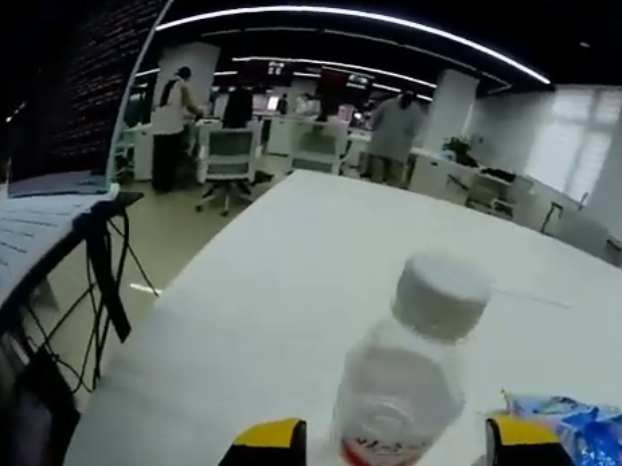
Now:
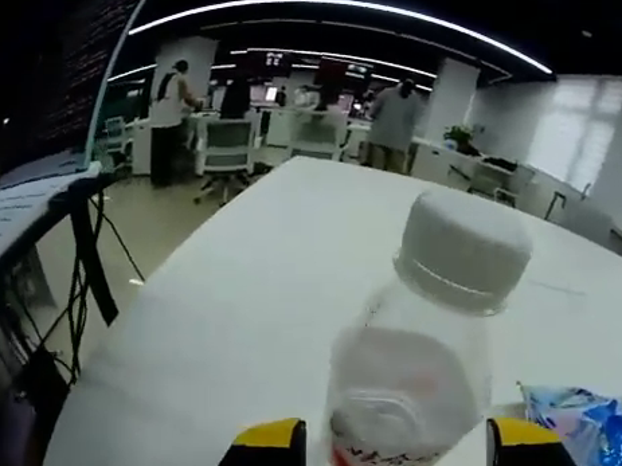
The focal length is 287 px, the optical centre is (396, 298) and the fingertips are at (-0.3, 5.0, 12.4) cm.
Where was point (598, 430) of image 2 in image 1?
[574, 435]
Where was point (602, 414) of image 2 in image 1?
[582, 420]
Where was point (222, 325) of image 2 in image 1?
[234, 336]
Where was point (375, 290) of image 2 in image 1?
[375, 322]
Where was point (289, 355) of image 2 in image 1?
[296, 361]
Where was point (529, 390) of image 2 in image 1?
[513, 397]
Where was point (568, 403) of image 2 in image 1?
[551, 410]
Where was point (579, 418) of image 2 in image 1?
[558, 424]
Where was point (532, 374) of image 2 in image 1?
[519, 382]
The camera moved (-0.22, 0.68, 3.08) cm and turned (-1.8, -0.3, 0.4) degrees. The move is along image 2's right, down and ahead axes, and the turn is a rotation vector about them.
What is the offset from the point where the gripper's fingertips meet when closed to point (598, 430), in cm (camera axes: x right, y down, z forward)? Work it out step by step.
Same point in image 1: (574, 435)
Lens distortion: too large to triangulate
Depth by eye: about 16.2 cm
Right of the camera: about 15.5 cm
Down from the camera: about 10.1 cm
From the fingertips = (right, down, depth) - fingertips = (15.5, 10.1, 16.2) - (-0.3, 5.0, 12.4) = (15.8, 5.1, 3.8) cm
If I closed now, would that point be between the fingertips? no
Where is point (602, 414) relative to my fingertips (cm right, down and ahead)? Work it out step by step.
Same point in image 1: (582, 420)
Lens distortion: too large to triangulate
Depth by eye: about 22.4 cm
Right of the camera: about 21.6 cm
Down from the camera: about 12.1 cm
From the fingertips = (right, down, depth) - fingertips = (21.6, 12.1, 22.4) - (-0.3, 5.0, 12.4) = (21.9, 7.1, 10.0) cm
If I closed now, would that point be between the fingertips? no
